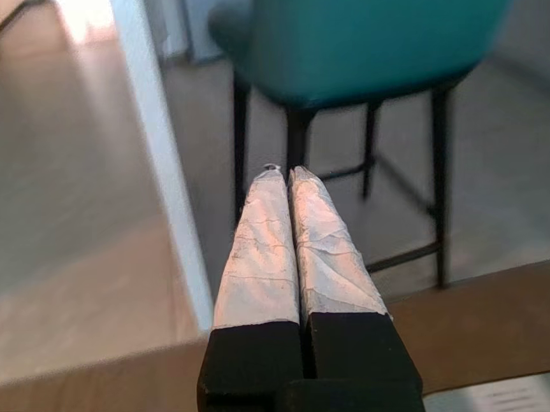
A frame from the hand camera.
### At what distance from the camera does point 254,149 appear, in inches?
62.7 in

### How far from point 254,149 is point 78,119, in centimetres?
89.2 cm

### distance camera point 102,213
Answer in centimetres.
131.2 cm

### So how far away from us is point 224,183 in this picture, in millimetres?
1416 mm

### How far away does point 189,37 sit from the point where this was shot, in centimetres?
223.5 cm

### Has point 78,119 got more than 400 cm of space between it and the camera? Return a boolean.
false

